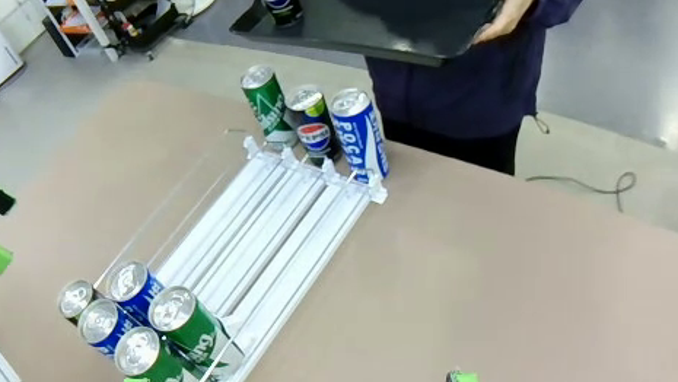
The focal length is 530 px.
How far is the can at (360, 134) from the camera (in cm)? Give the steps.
Real size: about 5.0 cm
Endpoints: (340, 140), (379, 129)
Size in the image = sqrt((379 - 340)^2 + (140 - 129)^2) = 41 px
Distance = focal length * real size / size in the image = 530 * 5.0 / 41 = 64.6 cm
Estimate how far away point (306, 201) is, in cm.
75.9
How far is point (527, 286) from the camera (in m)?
0.549
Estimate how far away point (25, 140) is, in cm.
270.2
